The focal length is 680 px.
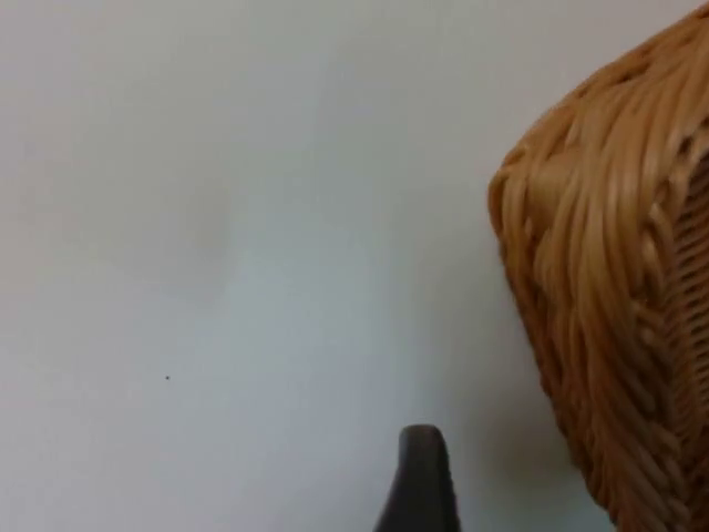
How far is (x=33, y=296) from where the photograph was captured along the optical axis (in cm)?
14.4

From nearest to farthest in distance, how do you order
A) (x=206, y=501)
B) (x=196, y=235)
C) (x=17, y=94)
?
(x=17, y=94), (x=196, y=235), (x=206, y=501)

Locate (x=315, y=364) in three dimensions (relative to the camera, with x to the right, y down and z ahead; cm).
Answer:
(-1.2, 2.3, 18.0)

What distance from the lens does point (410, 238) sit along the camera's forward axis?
0.181 meters

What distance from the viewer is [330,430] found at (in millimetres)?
188

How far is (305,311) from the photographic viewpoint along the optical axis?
17.4 centimetres

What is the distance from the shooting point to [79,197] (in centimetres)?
14.2

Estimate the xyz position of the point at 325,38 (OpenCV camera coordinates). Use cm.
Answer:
(-0.8, -5.4, 15.5)

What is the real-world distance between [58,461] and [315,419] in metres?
0.064

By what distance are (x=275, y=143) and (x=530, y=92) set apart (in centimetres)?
7.3

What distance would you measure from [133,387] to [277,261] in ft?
0.147

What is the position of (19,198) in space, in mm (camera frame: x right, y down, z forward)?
(-68, -16, 137)

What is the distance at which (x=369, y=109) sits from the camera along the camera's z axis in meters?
0.165

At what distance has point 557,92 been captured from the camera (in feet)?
0.615

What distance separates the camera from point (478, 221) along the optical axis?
0.189 meters

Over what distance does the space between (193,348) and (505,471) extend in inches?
4.38

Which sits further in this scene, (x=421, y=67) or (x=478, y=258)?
(x=478, y=258)

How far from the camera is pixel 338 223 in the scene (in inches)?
6.70

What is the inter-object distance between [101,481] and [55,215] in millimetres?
66

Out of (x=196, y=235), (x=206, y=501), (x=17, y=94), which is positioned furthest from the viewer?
(x=206, y=501)

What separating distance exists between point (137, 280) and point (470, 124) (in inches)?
3.63

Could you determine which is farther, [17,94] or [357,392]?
[357,392]

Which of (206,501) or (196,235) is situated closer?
(196,235)
